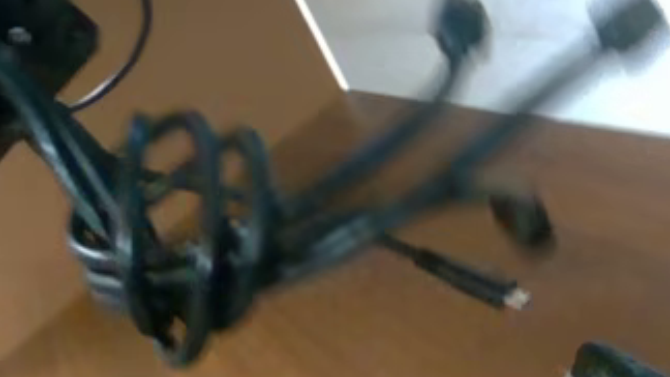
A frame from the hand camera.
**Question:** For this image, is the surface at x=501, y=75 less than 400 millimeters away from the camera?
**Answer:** nope

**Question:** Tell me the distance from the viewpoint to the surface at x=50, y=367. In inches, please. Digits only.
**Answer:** 35.2

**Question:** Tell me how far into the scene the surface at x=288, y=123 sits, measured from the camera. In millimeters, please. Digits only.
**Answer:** 1159

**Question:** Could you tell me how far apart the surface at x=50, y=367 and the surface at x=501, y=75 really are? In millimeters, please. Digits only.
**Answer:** 707

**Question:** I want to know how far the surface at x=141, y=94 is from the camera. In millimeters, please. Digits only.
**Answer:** 1004

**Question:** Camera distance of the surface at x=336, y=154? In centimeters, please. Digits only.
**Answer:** 102.6

